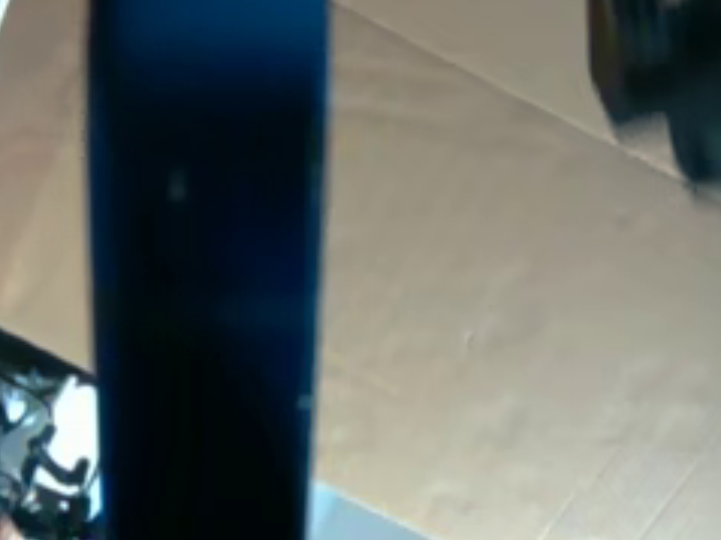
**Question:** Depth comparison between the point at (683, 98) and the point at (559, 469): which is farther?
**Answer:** the point at (559, 469)

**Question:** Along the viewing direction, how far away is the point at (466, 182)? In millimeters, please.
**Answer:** ~881 mm

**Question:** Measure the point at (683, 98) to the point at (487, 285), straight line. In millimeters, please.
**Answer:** ~696 mm

